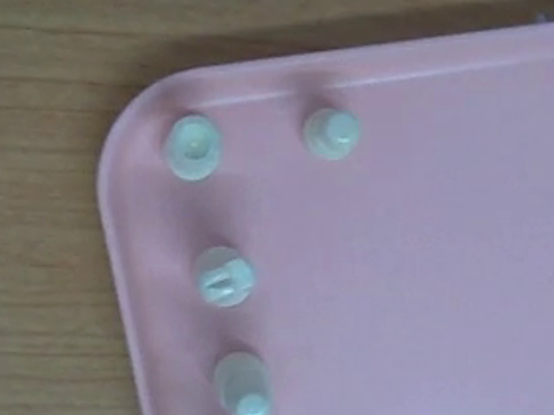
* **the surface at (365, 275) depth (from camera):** 24.4 centimeters
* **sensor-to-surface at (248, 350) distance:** 23.8 centimeters
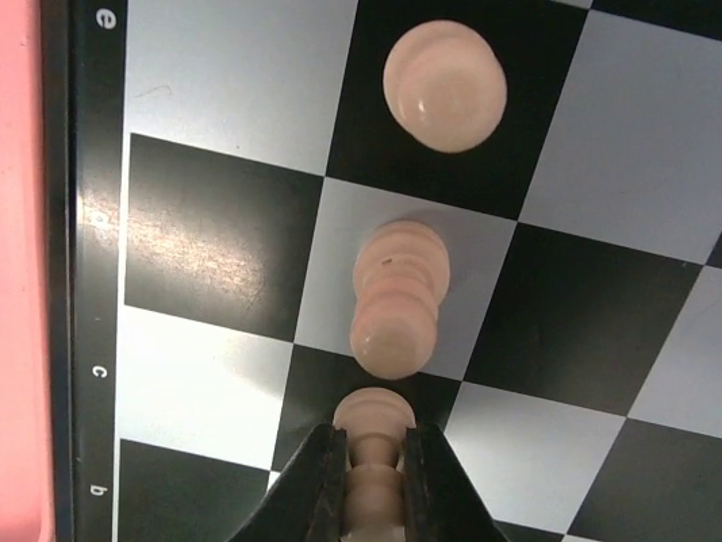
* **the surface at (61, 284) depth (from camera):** 9.7 centimeters
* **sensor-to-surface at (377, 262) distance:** 7.9 centimeters
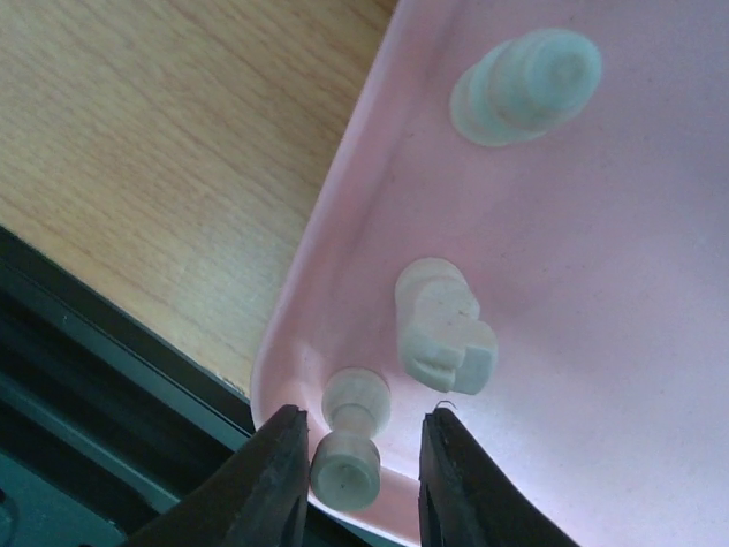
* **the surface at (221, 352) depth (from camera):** 11.3 centimeters
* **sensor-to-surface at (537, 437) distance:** 11.1 centimeters
